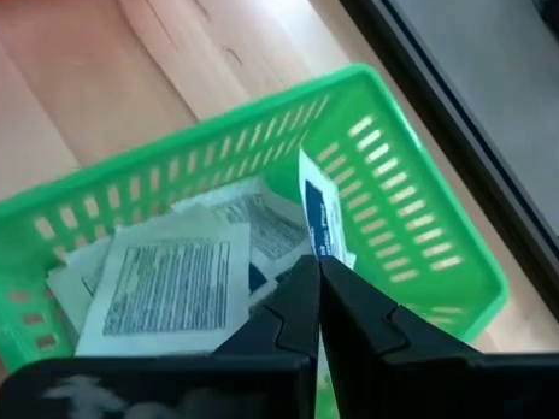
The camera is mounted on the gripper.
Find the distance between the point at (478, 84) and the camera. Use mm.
1775
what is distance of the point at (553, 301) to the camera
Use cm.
23.4
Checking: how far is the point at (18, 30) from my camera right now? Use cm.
17.0
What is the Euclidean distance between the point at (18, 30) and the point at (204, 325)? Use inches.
6.0
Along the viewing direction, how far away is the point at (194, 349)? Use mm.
115
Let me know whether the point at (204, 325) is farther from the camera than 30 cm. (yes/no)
no
